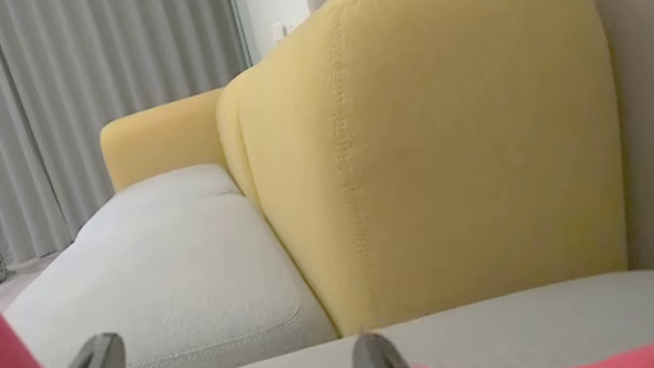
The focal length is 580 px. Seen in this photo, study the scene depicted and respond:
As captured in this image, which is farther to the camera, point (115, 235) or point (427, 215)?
point (115, 235)

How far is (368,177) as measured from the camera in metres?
0.611

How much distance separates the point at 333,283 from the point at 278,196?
37.5 centimetres

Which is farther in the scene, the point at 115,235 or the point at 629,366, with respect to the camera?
the point at 115,235

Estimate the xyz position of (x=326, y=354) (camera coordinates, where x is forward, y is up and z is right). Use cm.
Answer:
(47.6, -14.1, 0.1)

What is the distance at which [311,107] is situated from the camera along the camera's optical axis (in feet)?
2.125

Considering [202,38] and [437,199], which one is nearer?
[437,199]

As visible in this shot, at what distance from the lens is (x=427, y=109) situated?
60.7 cm

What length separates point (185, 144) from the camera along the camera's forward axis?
9.450 ft

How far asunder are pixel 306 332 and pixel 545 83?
0.361 m

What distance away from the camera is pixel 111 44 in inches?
143.38

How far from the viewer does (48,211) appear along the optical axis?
11.902ft

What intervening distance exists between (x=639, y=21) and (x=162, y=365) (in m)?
0.593

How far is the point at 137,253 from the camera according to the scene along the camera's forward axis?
3.513ft

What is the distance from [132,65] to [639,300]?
11.820 ft

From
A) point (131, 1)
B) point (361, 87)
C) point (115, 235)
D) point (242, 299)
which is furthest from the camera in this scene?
point (131, 1)

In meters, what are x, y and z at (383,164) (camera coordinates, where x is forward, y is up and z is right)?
(0.608, 0.017, 0.054)

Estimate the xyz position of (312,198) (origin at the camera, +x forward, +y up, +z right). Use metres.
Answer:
(0.698, -0.018, -0.018)

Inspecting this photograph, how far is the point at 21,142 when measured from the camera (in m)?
3.557

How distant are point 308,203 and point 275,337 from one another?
17.4 centimetres

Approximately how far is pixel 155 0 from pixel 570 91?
3461mm

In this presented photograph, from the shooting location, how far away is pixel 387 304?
638 mm

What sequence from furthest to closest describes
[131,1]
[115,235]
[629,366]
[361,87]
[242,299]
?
[131,1]
[115,235]
[242,299]
[361,87]
[629,366]
